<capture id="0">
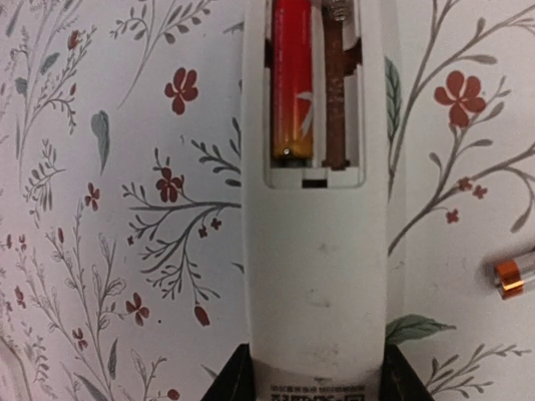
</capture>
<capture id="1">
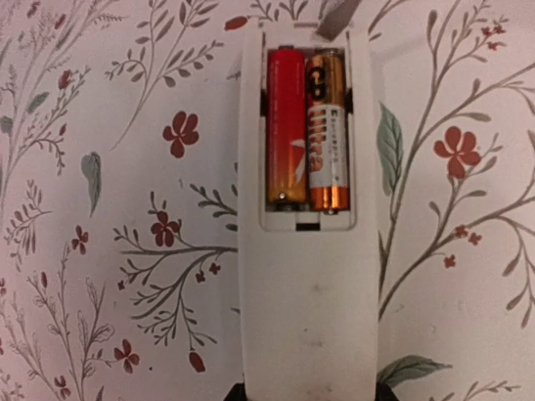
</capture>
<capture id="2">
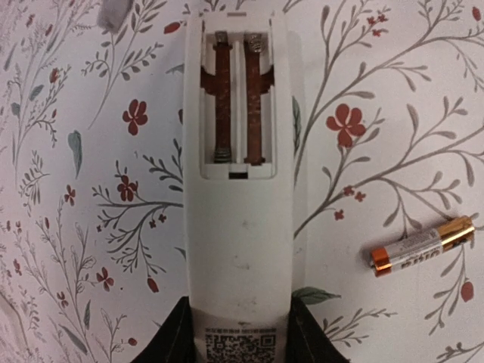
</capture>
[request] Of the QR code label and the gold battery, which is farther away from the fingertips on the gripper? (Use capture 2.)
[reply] The gold battery
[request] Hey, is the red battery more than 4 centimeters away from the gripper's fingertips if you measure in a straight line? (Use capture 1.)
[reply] Yes
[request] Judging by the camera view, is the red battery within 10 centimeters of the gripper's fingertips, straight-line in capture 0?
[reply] Yes
